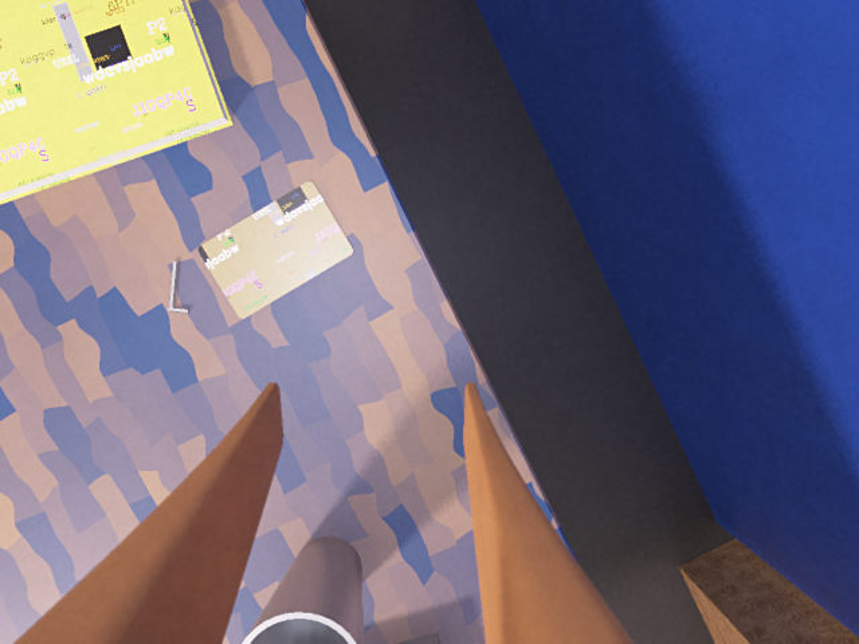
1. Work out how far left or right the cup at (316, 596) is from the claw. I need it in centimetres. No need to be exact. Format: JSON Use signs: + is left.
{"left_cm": 4}
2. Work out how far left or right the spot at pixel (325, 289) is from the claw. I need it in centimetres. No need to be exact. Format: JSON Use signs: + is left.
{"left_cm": 5}
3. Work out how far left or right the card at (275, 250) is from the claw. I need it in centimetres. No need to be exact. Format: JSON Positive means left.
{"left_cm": 8}
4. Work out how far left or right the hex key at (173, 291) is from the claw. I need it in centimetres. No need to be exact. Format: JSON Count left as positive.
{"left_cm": 15}
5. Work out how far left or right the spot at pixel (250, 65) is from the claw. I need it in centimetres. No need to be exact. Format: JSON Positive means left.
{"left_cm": 9}
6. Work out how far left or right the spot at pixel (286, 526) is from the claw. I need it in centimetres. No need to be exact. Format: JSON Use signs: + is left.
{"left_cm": 8}
